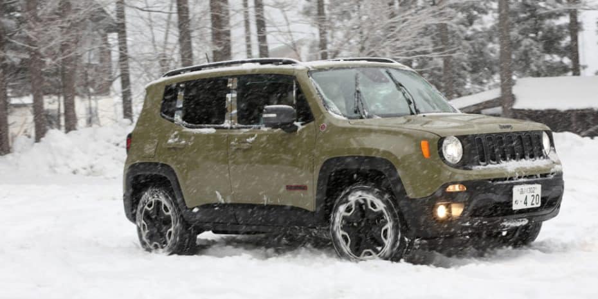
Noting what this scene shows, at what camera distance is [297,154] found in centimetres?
712

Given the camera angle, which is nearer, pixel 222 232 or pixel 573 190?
pixel 222 232

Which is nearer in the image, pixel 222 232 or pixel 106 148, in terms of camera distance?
pixel 222 232

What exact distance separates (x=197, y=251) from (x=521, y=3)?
119 ft

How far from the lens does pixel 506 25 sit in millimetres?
25750

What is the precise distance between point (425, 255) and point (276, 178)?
4.90 ft

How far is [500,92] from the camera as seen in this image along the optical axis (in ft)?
100

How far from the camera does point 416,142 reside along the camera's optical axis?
631 cm

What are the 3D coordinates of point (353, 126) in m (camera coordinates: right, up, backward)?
(0.44, 0.18, -6.77)

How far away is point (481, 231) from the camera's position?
6496mm

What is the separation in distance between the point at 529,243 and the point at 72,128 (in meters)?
21.2

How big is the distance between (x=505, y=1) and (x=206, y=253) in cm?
1962

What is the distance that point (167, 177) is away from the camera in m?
8.32

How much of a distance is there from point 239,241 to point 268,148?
209 centimetres

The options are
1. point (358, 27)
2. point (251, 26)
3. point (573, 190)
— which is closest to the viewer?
point (573, 190)

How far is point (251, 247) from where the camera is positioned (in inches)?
337

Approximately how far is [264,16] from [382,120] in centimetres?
1410

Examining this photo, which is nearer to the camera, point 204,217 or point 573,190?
point 204,217

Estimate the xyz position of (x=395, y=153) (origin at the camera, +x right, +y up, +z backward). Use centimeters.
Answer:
(75, -3, -641)

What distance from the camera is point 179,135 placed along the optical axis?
27.0 ft

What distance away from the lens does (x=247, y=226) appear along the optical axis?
25.1ft

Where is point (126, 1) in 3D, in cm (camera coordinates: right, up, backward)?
(-468, 402, -2256)

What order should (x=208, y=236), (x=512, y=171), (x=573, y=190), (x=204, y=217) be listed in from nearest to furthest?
1. (x=512, y=171)
2. (x=204, y=217)
3. (x=208, y=236)
4. (x=573, y=190)
